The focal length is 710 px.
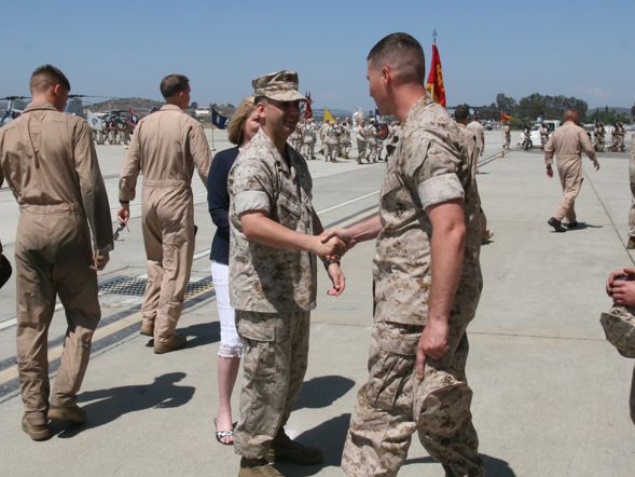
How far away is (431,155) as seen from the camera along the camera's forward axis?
2471mm

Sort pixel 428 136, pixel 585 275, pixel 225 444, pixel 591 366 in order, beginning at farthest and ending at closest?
1. pixel 585 275
2. pixel 591 366
3. pixel 225 444
4. pixel 428 136

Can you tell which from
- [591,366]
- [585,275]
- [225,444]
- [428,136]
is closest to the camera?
[428,136]

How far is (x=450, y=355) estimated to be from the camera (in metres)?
2.67

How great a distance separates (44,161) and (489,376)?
121 inches

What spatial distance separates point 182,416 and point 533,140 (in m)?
38.4

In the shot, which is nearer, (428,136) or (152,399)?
(428,136)

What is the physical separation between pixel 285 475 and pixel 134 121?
37.0 meters

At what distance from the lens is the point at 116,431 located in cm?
402

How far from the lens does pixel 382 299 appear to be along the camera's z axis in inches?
106

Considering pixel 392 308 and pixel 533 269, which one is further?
pixel 533 269

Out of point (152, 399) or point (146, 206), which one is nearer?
point (152, 399)

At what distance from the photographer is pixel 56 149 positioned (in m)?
3.83

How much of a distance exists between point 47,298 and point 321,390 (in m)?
1.77

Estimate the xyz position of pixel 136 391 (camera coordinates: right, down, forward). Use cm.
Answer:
(-116, 98, 458)

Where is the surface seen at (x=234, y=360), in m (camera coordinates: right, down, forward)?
(-0.44, 0.65, 3.81)

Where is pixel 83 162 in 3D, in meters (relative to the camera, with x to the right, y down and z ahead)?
(-1.28, -0.42, 3.88)

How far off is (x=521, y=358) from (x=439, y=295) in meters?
2.85

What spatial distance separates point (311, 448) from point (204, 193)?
1222 centimetres

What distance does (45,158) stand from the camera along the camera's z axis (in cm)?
382

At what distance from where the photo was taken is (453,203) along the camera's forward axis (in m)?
2.42

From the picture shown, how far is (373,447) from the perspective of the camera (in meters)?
2.70

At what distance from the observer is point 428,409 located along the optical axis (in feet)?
8.48
